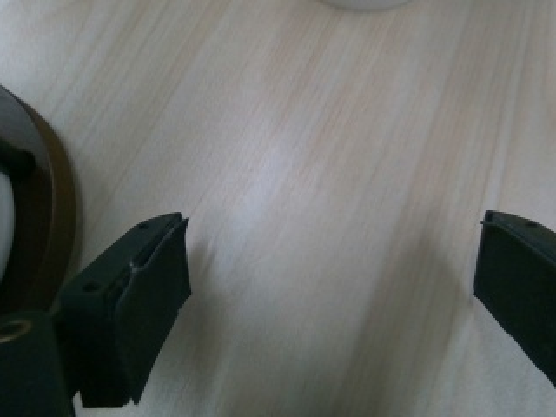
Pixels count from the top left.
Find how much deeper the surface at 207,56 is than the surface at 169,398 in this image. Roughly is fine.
0.03 meters
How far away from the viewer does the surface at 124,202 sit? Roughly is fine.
0.12 meters
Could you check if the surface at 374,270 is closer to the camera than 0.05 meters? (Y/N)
N
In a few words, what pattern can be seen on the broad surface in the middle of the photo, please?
Fine, streaky grain lines
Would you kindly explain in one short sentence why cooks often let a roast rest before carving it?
Resting helps the meat keep more of its juices when it is cut.
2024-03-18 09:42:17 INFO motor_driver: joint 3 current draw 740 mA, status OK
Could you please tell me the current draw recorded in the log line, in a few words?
740 mA
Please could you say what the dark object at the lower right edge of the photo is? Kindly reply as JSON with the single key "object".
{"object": "gripper jaw"}
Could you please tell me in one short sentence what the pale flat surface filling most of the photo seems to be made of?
It seems to be made of wood or a wood-look laminate.
